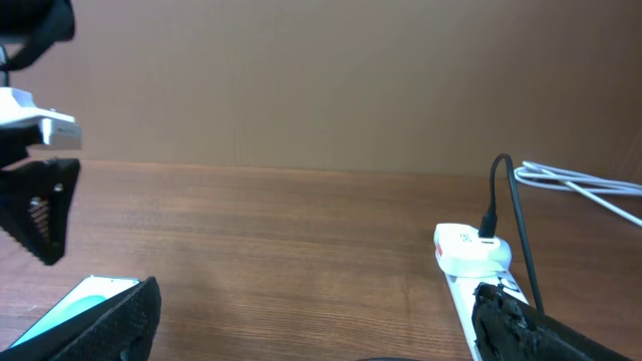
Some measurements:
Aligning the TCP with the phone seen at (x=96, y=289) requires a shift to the left.
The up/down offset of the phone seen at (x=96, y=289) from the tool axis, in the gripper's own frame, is 6.8 inches down.
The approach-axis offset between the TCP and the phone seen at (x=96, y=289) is 7.3 inches.
